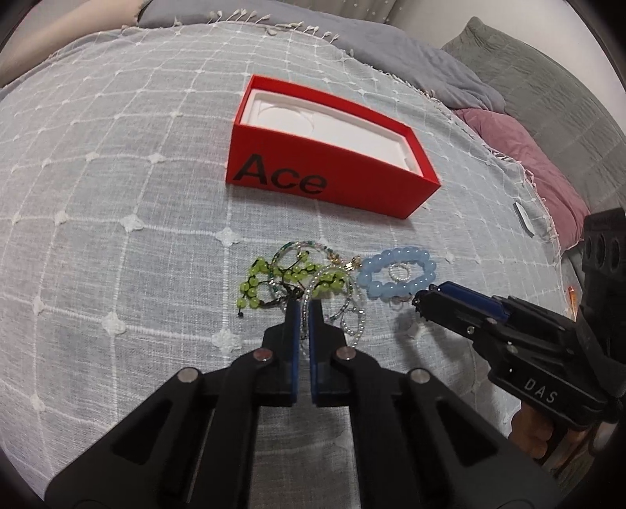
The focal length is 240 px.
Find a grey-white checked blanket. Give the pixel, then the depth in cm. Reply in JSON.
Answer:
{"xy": [117, 215], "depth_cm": 13.5}

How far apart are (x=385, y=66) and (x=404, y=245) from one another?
679 millimetres

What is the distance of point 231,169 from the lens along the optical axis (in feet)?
0.553

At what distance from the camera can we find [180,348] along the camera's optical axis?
0.115 meters

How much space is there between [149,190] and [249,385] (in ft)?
0.528

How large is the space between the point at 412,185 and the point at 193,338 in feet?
0.650

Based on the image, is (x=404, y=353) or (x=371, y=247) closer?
(x=404, y=353)

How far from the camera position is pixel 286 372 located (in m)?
0.073

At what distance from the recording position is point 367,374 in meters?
0.067

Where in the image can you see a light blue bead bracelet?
(395, 274)

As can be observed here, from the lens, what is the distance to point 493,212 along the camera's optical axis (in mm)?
344

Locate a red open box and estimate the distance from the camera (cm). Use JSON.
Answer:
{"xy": [324, 188], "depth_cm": 19.0}

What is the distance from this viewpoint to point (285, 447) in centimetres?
10.2

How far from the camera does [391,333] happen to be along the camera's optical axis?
162 millimetres

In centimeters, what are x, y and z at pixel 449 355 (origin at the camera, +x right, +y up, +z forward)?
(12.7, -9.4, 16.6)

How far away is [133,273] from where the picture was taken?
0.406ft

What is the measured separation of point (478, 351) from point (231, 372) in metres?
0.120

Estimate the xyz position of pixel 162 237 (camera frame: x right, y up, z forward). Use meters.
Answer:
(-0.094, 0.006, 0.142)

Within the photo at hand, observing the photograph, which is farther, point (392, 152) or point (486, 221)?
point (486, 221)
